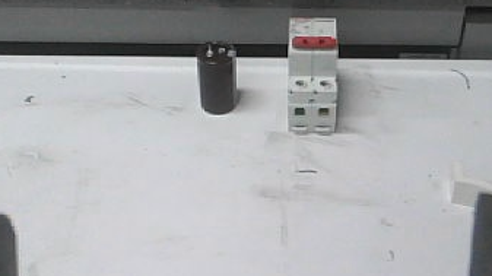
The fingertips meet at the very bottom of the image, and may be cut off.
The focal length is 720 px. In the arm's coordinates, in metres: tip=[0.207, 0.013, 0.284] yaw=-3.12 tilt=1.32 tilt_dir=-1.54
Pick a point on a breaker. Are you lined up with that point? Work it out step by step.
Breaker: at (310, 82)
Going straight down, the gripper lands: below the image
Offset right in the image ~ 0.037 m
Offset up in the image ~ 0.351 m
Image right, in the arm's axes = (cos(yaw), sin(yaw)) = (cos(-3.12), sin(-3.12)) = (-1.000, -0.022)
Image up, in the arm's axes = (-sin(yaw), cos(yaw)) = (0.022, -1.000)
Move = offset right * image right + offset up * image up = 0.037 * (-1.000, -0.022) + 0.351 * (0.022, -1.000) = (-0.029, -0.352) m
Goal = tip + move = (0.207, 0.013) + (-0.029, -0.352) = (0.178, -0.339) m
Distance to move = sqrt((-0.029)**2 + (-0.352)**2) = 0.353 m
Lined up (within 0.02 m)? 0.353 >= 0.02, so no
